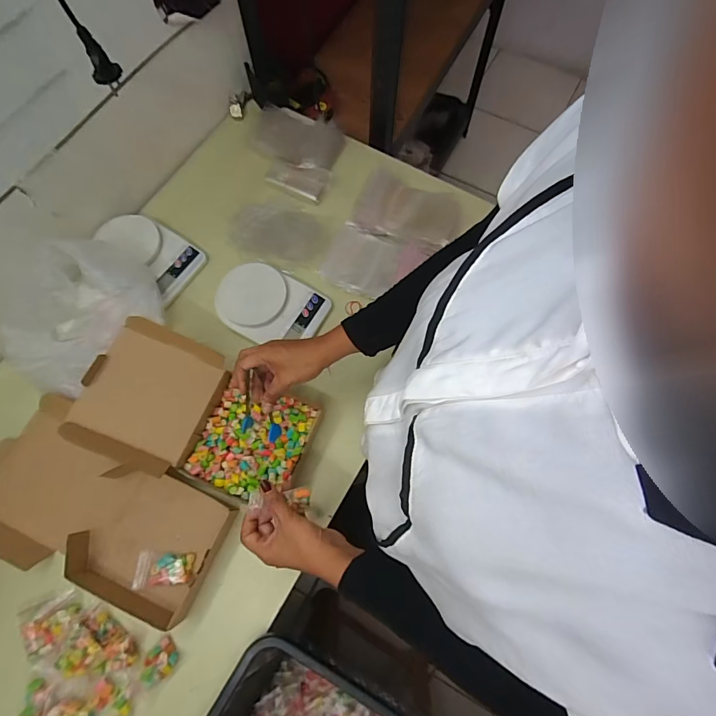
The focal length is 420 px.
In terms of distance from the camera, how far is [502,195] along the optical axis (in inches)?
13.14

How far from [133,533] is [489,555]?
22.39 inches

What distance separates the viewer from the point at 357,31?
100.1 centimetres

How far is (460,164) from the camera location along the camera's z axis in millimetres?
1662

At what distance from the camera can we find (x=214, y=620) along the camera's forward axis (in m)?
0.569

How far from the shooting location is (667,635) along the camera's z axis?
17.0 cm

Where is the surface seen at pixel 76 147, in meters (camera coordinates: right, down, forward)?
(-0.424, -0.317, 0.634)

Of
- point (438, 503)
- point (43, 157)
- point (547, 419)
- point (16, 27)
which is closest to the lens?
point (547, 419)

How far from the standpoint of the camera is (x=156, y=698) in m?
0.542

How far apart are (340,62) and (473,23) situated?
39.9 cm

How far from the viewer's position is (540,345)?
0.772 ft

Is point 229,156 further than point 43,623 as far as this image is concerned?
Yes

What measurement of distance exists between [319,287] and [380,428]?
0.377 m

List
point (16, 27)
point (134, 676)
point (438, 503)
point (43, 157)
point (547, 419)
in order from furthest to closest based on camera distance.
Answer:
1. point (43, 157)
2. point (134, 676)
3. point (16, 27)
4. point (438, 503)
5. point (547, 419)

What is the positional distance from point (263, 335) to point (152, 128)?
1.368ft

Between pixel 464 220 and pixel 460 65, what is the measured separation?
1062 millimetres

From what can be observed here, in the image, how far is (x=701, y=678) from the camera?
0.161 meters

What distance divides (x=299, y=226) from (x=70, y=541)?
594 millimetres

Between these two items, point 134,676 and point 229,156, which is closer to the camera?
point 134,676

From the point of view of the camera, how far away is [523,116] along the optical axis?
67.17 inches

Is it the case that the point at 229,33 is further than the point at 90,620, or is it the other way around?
the point at 229,33

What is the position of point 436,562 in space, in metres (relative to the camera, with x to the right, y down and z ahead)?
(0.052, 0.136, 0.280)

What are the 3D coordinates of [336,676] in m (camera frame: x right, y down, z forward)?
(-0.027, 0.394, 0.520)
